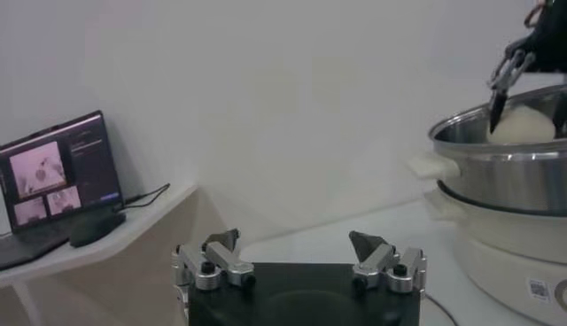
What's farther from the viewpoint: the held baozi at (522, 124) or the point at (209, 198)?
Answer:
The point at (209, 198)
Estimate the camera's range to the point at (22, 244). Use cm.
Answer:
62.4 centimeters
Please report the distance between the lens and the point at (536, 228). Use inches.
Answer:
11.5 inches
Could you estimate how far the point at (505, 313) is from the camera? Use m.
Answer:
0.361 meters
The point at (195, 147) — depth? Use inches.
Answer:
29.4 inches
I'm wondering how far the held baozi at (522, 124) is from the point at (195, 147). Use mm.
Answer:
661 millimeters
